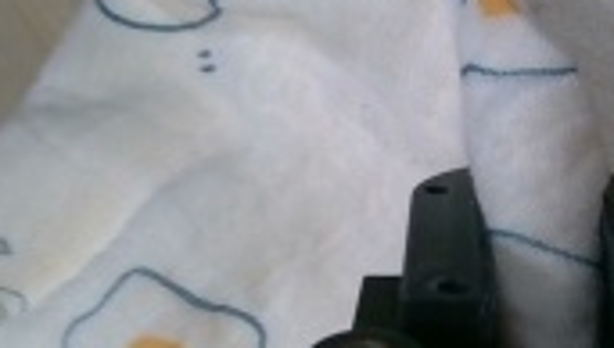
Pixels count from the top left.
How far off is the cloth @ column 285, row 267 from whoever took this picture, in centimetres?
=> 11.6
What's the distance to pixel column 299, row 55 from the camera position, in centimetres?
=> 13.3
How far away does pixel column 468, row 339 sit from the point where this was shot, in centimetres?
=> 7.1
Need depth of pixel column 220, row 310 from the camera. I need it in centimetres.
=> 11.7
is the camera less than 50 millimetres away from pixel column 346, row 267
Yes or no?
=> no
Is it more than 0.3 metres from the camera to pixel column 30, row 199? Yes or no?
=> no
